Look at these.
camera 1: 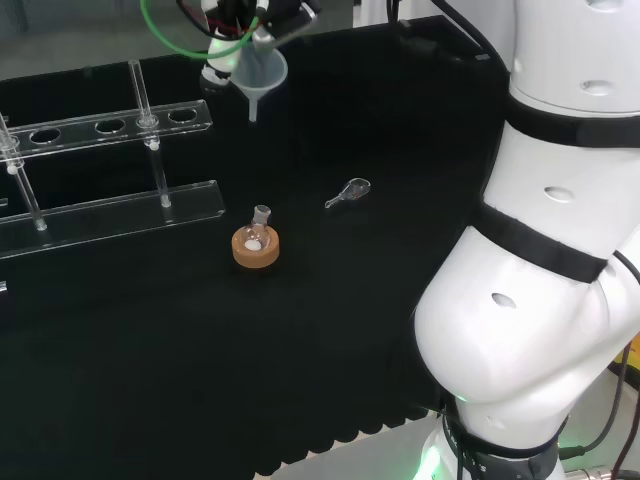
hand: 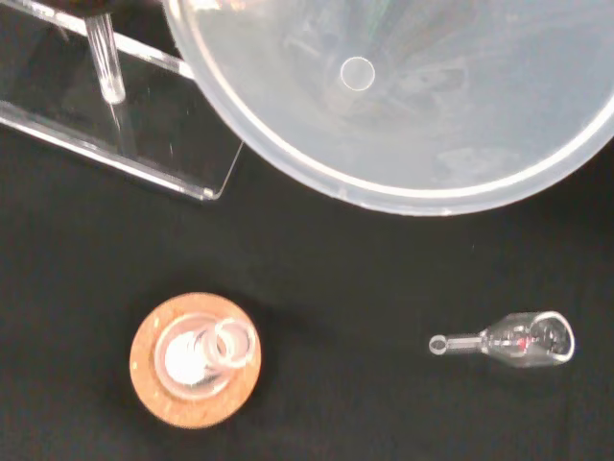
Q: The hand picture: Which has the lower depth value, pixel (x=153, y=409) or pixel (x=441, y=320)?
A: Pixel (x=153, y=409), by the look of it.
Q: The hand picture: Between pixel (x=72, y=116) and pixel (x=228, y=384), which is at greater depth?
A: I'd go with pixel (x=72, y=116).
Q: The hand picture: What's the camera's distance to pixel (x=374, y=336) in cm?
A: It's about 41.0 cm away.
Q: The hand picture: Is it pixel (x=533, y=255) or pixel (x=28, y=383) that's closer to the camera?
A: Pixel (x=28, y=383), by the look of it.
